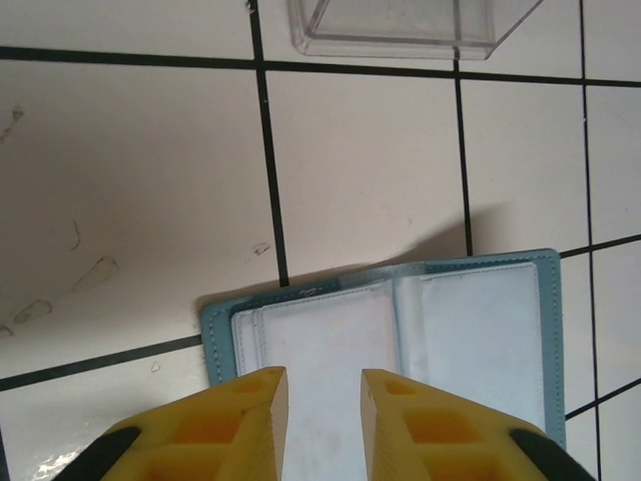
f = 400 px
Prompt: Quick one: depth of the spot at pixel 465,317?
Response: ~173 mm

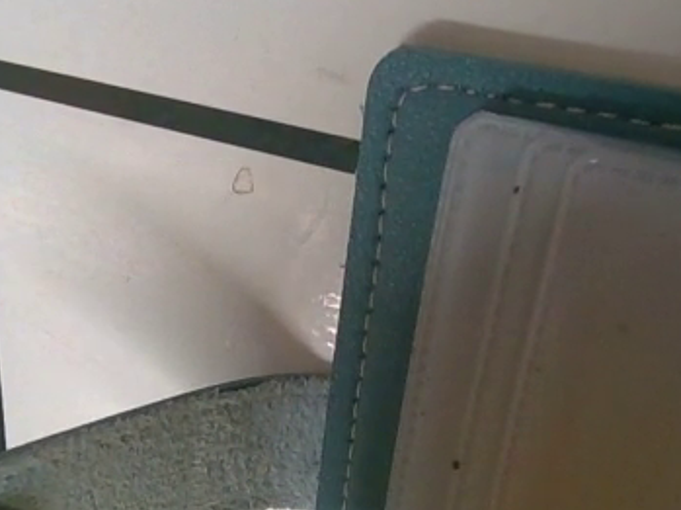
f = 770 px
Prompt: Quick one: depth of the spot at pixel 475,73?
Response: ~78 mm

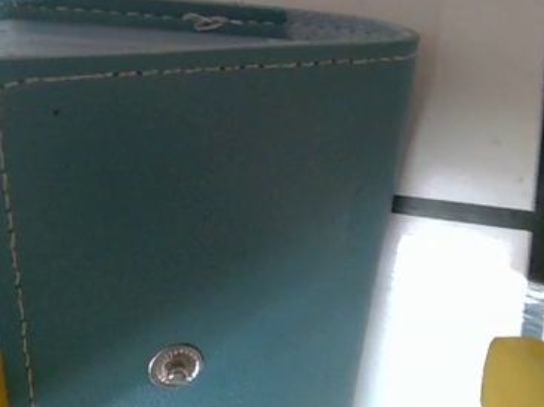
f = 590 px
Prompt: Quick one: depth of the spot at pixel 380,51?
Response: ~92 mm

